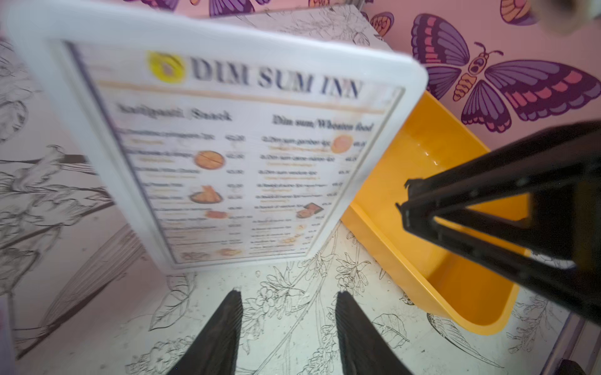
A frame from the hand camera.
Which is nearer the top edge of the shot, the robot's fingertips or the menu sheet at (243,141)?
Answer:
The menu sheet at (243,141) is nearer the top of the shot than the robot's fingertips.
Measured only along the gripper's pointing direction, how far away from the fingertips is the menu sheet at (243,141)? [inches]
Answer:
The menu sheet at (243,141): 2.0 inches.
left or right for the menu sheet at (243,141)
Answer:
Left, no doubt.
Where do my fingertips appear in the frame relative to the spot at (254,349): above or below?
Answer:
In the frame, the fingertips are above the spot at (254,349).
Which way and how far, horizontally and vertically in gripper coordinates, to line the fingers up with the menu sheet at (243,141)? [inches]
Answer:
You'd move 1.0 inches to the left and 2.2 inches up.
